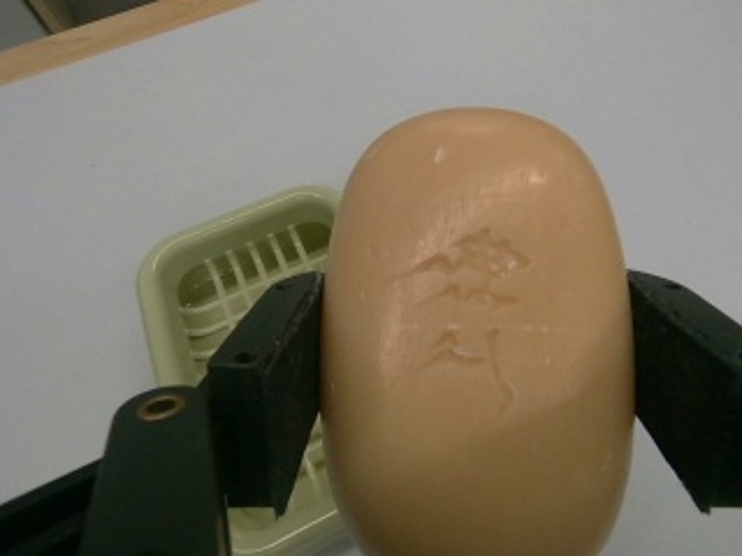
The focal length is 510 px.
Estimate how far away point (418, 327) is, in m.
0.078
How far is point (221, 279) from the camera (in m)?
0.198
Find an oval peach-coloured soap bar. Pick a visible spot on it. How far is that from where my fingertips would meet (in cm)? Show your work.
Where the fingertips would meet: at (460, 311), depth ≈ 11.4 cm
Oval peach-coloured soap bar: at (476, 327), depth ≈ 7.7 cm
Forward = object depth - fingertip depth = 7.7 - 11.4 = -3.7 cm
Right of the fingertips ≈ -0.1 cm
Down from the fingertips ≈ 0.0 cm
Total distance = sqrt(forward^2 + right^2 + down^2) = sqrt((-3.7)^2 + (-0.1)^2 + 0.0^2) = 3.7 cm
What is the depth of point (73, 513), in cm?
6.2
